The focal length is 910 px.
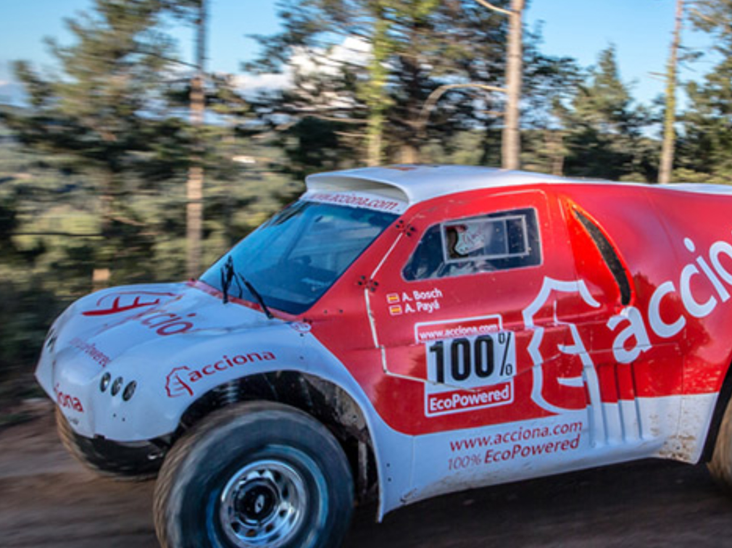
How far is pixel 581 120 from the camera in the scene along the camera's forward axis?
18865mm

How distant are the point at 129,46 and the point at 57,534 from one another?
29.7ft

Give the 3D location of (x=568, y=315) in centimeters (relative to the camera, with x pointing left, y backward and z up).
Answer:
(-114, -510, -22)

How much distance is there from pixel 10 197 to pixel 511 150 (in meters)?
7.75

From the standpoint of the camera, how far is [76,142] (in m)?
12.6

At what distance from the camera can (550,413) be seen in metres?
5.09

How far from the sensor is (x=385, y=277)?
481 centimetres

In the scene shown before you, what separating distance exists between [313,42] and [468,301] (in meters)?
11.0

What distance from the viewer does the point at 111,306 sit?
18.1 ft

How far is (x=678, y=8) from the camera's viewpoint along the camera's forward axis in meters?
20.1

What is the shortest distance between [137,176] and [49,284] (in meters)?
2.38

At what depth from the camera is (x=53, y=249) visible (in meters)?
11.9

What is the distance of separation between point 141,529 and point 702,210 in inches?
152

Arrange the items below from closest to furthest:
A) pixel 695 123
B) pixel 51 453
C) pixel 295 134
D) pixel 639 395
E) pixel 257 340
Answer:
1. pixel 257 340
2. pixel 639 395
3. pixel 51 453
4. pixel 295 134
5. pixel 695 123

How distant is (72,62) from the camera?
12.5 meters

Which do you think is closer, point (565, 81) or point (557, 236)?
point (557, 236)

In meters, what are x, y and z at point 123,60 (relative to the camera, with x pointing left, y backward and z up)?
(3.42, -12.91, 3.05)

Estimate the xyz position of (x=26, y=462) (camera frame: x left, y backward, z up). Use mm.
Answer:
(2321, -6609, -1269)

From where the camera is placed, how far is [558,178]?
530cm

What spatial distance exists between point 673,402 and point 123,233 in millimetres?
9024

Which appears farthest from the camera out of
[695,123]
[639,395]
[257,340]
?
[695,123]

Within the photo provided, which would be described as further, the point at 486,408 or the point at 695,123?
the point at 695,123

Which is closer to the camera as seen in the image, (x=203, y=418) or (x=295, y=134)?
(x=203, y=418)
